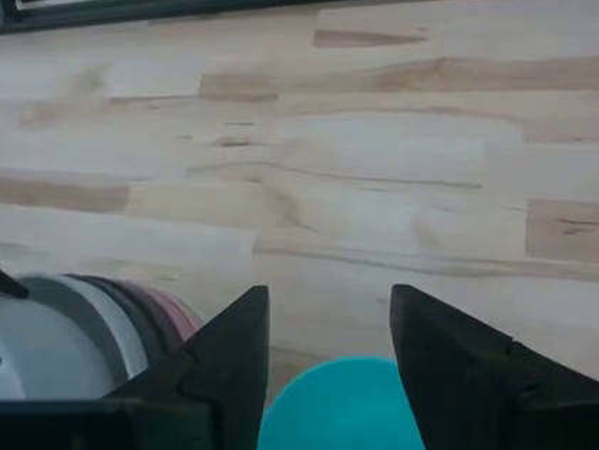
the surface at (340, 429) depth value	330 mm
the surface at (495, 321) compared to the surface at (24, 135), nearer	The surface at (495, 321)
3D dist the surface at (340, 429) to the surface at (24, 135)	484 mm
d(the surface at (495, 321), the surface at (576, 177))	120 mm
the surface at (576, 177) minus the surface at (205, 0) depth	-137 mm
